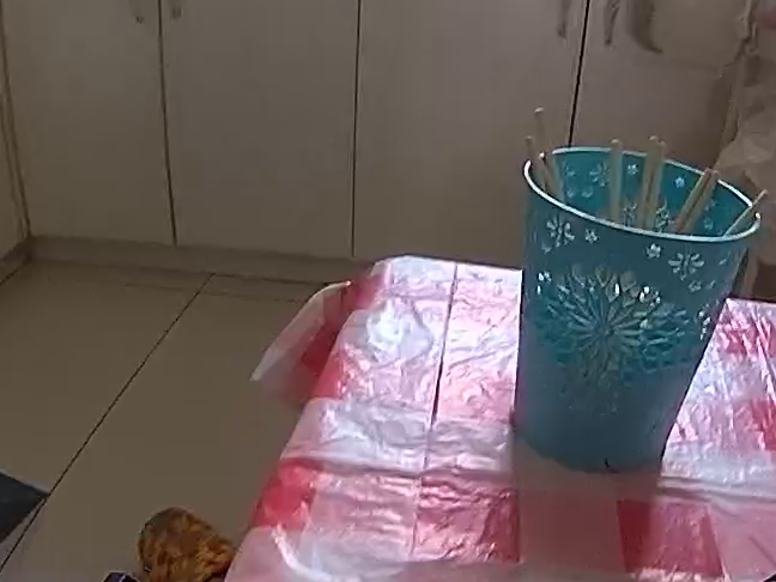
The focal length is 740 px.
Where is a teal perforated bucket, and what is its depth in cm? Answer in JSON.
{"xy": [620, 305], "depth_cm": 35.7}
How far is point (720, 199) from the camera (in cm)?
41.4
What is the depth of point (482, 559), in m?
0.36
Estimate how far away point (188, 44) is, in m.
1.16
